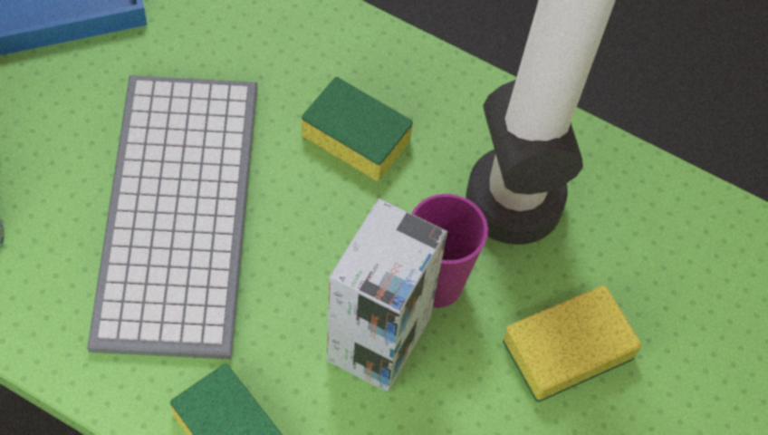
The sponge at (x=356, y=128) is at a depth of 1.3 meters.
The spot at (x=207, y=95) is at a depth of 1.3 meters.
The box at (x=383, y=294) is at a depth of 1.0 meters.
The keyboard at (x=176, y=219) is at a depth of 1.2 meters.
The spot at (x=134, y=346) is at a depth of 1.2 meters.
